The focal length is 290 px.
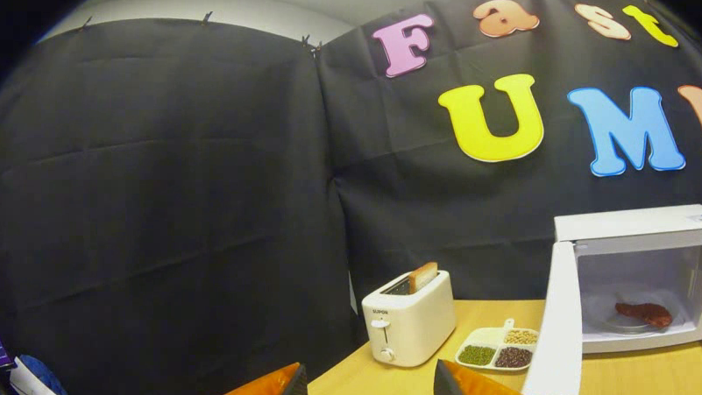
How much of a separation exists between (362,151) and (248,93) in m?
0.464

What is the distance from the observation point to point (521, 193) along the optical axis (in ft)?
2.330

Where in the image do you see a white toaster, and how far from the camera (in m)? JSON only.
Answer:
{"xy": [408, 319], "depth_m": 0.433}

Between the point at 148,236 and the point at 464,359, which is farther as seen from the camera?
the point at 148,236

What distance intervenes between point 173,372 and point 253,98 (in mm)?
962

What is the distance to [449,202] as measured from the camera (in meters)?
0.839

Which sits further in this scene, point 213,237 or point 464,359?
point 213,237

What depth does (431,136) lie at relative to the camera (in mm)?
879

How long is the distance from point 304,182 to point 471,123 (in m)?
0.570

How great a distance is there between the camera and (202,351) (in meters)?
0.576

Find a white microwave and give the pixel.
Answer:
(679, 269)

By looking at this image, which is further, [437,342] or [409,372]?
[437,342]

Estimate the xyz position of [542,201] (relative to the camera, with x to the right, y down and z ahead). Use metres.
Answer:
(0.526, -0.016, 0.672)

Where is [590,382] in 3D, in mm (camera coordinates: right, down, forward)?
(355, 286, 218)

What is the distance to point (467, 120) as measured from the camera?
2.666 ft

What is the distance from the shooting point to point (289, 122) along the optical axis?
95.5 cm

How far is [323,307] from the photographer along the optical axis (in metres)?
0.872

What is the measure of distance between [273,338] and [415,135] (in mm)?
850

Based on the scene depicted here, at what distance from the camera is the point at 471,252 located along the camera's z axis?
30.84 inches
